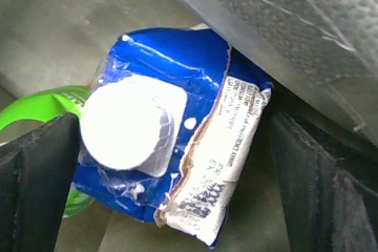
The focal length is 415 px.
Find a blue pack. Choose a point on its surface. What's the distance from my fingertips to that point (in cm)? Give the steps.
Where the fingertips would meet: at (177, 120), depth ≈ 14.9 cm
Blue pack: at (198, 154), depth ≈ 13.8 cm
Forward = object depth - fingertip depth = 13.8 - 14.9 = -1.1 cm
Right of the fingertips ≈ 0.8 cm
Down from the fingertips ≈ 1.0 cm
Total distance = √(forward² + right² + down²) = √((-1.1)² + 0.8² + 1.0²) = 1.7 cm
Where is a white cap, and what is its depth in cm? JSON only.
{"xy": [131, 123], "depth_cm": 13.3}
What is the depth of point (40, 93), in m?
0.21
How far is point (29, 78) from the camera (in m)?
0.37
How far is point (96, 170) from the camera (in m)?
0.14
